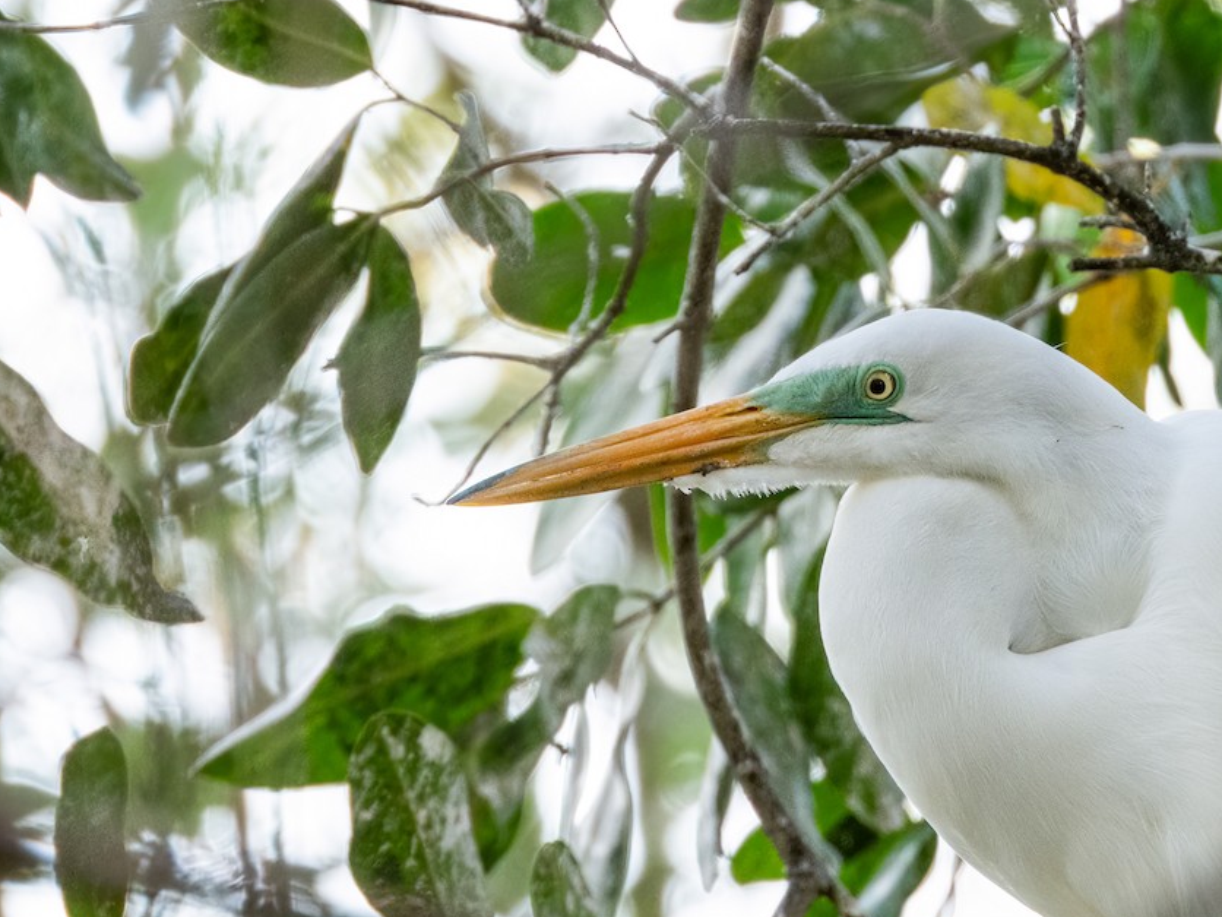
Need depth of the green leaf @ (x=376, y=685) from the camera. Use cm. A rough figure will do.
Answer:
89
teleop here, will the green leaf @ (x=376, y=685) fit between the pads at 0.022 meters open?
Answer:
No
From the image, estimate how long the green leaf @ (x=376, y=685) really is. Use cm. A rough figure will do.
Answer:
12
